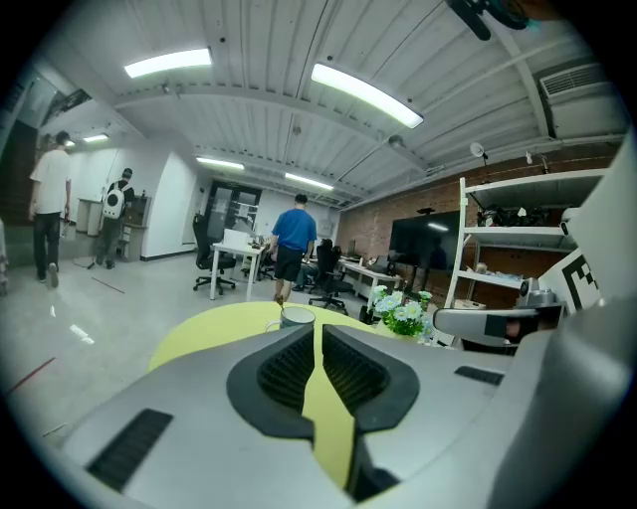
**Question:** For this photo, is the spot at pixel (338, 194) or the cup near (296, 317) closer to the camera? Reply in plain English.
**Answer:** The cup near (296, 317).

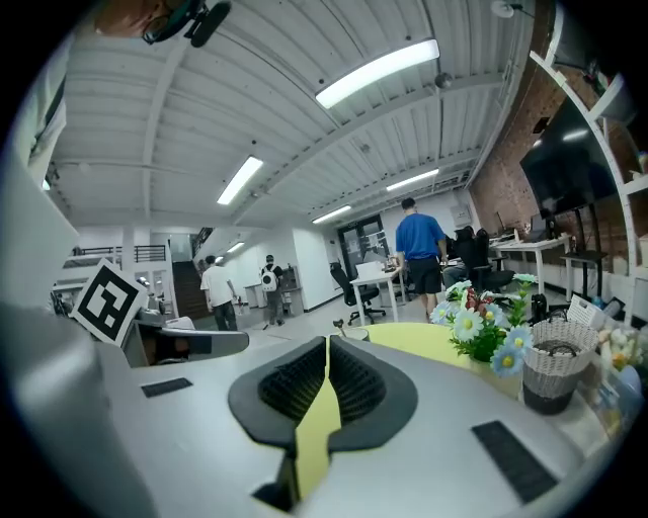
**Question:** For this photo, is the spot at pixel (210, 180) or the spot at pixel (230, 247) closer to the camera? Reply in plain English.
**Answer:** The spot at pixel (210, 180).

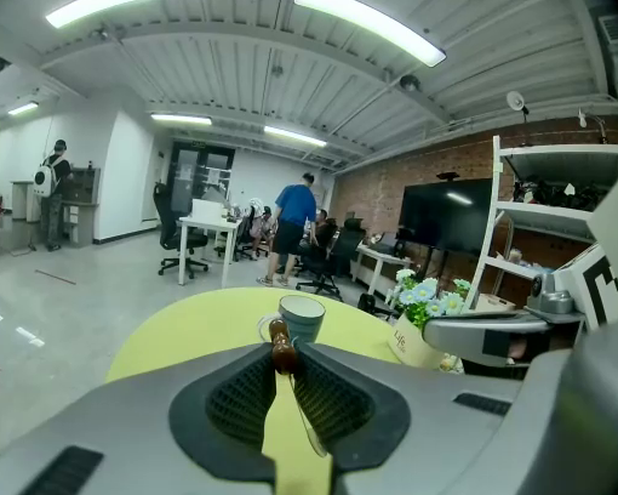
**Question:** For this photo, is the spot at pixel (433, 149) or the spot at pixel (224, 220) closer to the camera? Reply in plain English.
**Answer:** The spot at pixel (224, 220).

